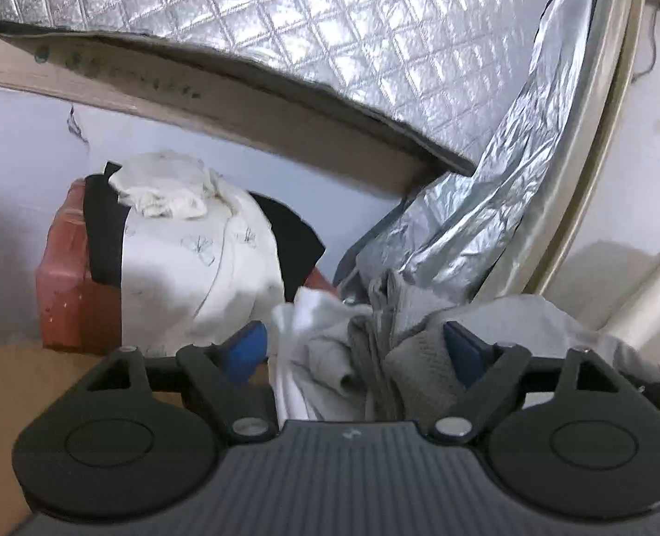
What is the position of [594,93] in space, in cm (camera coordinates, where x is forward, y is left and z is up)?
(69.8, -77.4, 51.4)

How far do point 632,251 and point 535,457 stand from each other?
1.23 metres

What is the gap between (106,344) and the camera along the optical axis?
319mm

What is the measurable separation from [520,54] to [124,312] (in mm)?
923

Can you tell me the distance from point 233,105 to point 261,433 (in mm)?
590

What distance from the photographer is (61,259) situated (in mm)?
320

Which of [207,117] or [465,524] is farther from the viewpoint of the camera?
[207,117]

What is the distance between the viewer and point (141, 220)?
368 mm

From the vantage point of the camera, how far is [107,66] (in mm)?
395

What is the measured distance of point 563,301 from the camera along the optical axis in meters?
1.00

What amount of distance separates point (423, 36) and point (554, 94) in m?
0.55

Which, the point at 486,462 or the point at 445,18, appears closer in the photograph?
the point at 486,462

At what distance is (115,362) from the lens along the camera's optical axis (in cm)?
8.3

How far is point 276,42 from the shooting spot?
1.262 feet

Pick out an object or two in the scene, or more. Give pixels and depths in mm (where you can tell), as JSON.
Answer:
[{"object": "grey waffle-knit garment", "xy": [406, 354]}, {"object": "black garment", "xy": [104, 238], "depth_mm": 346}, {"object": "red box", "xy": [62, 293], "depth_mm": 308}, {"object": "white cloth", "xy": [308, 326]}]

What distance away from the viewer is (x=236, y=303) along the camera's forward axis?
0.40 m

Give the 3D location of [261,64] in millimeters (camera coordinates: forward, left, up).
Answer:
(391, 93, 265)
